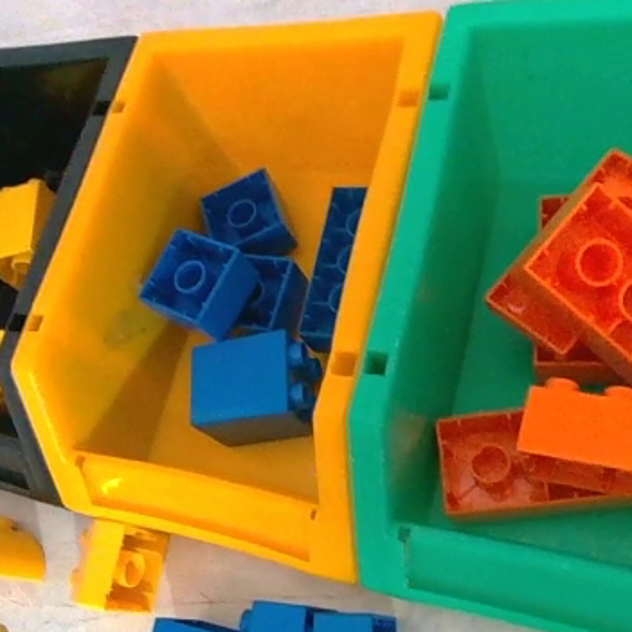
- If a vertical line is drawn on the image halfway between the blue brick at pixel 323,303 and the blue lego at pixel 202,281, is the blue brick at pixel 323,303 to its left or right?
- Right.
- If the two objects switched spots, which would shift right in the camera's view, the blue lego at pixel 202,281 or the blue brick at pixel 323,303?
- The blue lego.
